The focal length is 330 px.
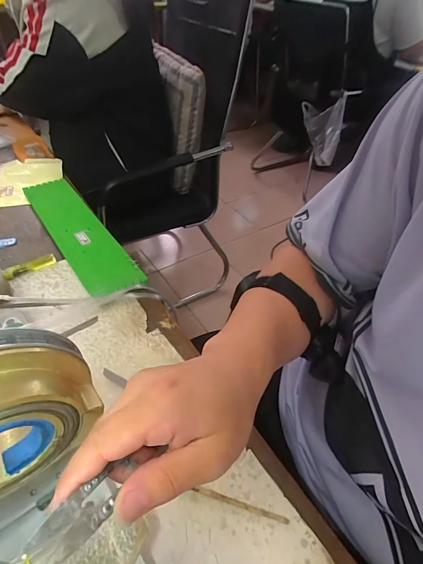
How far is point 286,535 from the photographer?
0.283 meters

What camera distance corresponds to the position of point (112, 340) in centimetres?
41.6

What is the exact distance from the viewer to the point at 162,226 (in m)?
1.035

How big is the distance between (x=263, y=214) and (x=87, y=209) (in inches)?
57.68

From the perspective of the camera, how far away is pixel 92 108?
0.845m

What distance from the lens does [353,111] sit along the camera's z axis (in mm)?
1570

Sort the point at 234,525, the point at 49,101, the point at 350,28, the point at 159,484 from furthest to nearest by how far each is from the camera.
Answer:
1. the point at 350,28
2. the point at 49,101
3. the point at 234,525
4. the point at 159,484

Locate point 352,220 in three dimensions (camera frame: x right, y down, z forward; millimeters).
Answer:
(135, -59, 315)

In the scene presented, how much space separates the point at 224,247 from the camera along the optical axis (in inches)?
63.80

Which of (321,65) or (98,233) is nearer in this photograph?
(98,233)

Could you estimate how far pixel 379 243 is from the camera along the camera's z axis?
0.306 meters

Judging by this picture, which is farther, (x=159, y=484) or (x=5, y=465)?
(x=5, y=465)

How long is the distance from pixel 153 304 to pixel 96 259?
0.404 ft

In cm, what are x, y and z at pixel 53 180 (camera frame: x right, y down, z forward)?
(-32.2, -20.7, 67.0)

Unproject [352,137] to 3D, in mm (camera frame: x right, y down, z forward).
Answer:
(723, -738, 1685)

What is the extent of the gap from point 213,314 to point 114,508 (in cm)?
113.7

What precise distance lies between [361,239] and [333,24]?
4.594 feet

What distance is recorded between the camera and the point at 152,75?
913mm

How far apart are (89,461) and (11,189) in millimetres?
617

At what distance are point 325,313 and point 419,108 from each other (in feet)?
0.670

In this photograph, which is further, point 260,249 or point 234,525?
point 260,249

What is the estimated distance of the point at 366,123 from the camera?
5.426 feet

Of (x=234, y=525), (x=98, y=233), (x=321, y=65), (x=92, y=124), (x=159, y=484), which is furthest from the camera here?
(x=321, y=65)
